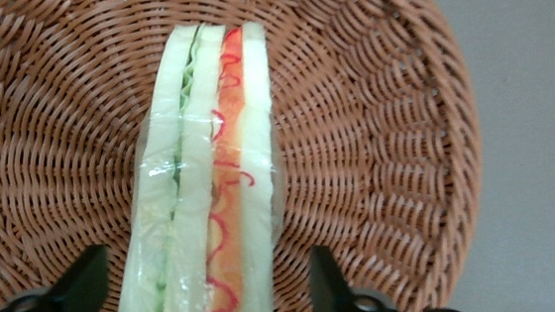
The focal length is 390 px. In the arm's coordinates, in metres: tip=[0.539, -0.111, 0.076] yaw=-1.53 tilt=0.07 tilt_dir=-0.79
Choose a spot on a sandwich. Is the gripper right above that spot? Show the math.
Sandwich: at (208, 217)
Spot straight below the gripper: (212, 255)
Error right in the picture ≈ -0.001 m
Error up in the picture ≈ 0.026 m
Picture right, in the arm's axes = (cos(yaw), sin(yaw)) = (cos(-1.53), sin(-1.53)) = (0.041, -0.999)
Picture up, in the arm's axes = (-sin(yaw), cos(yaw)) = (0.999, 0.041)
Move = error right * picture right + error up * picture up = -0.001 * (0.041, -0.999) + 0.026 * (0.999, 0.041) = (0.026, 0.002) m
New position = tip + move = (0.539, -0.111) + (0.026, 0.002) = (0.565, -0.109) m
Distance to move = sqrt(0.026^2 + 0.002^2) = 0.026 m
Lined up (within 0.02 m)? 0.026 >= 0.02, so no
